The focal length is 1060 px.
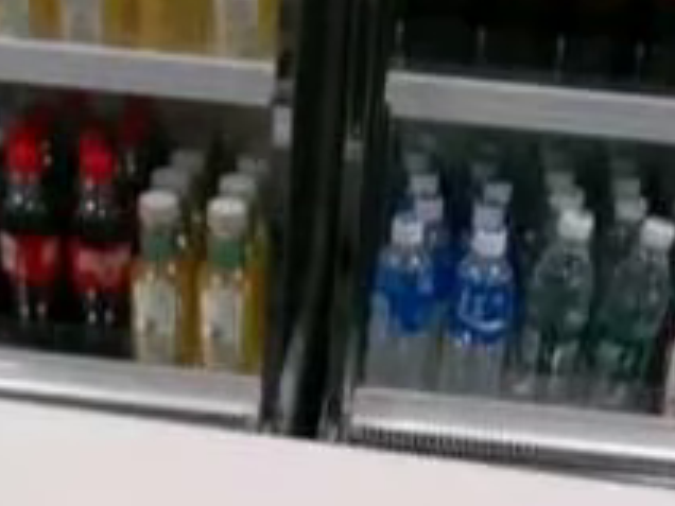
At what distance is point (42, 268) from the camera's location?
110.5 cm

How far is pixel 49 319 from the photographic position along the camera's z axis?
1.127 meters

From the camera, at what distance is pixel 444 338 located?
109.2 cm

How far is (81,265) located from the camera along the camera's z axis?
1.098 meters

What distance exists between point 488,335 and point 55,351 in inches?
18.07

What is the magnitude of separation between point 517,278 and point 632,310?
12.0 centimetres

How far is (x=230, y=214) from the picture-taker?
1080mm

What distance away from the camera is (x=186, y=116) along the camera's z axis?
1.258 metres

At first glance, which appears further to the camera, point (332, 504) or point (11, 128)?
point (11, 128)

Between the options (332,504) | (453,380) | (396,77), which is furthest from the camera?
(453,380)

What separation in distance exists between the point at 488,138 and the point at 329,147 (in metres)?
0.358

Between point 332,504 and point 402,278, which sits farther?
point 402,278

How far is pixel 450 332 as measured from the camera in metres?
1.085

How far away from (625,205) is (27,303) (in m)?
0.633

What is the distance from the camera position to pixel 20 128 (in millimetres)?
1131

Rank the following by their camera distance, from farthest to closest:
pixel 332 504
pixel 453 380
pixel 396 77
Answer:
pixel 453 380
pixel 396 77
pixel 332 504

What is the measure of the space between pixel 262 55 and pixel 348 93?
0.130 meters

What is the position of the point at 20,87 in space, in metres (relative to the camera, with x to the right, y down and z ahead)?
(-0.373, -0.191, 1.272)

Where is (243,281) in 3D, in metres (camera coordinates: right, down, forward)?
(-0.097, 0.032, 1.097)

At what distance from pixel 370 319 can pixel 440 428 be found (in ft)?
0.431

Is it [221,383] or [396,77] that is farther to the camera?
[221,383]

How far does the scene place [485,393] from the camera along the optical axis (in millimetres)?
1100

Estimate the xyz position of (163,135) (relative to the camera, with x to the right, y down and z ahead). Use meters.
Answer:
(-0.199, -0.132, 1.236)
